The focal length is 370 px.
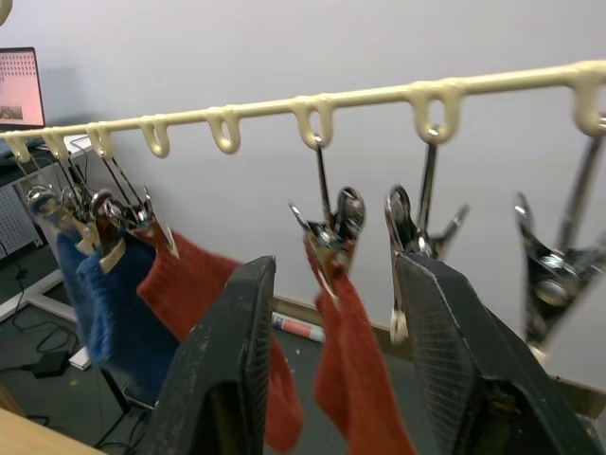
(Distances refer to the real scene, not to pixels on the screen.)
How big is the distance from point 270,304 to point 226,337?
21 millimetres

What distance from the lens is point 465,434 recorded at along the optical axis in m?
0.07

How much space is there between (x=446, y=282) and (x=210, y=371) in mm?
51

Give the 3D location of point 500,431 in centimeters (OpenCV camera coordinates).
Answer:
(3.3, 3.5, 6.1)

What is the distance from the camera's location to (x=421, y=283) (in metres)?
0.09

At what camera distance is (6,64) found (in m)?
0.98

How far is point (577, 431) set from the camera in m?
0.05

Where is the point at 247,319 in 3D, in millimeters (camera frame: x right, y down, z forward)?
(-11, 18, 71)

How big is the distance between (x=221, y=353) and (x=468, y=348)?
4.3 centimetres

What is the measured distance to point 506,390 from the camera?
0.06 m

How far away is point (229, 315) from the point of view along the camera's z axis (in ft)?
0.24

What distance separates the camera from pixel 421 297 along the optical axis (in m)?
0.09

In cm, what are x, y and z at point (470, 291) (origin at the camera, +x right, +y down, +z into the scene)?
(3.4, 1.4, 7.6)

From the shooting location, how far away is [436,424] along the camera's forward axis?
76 millimetres

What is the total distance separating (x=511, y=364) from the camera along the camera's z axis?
2.37 inches
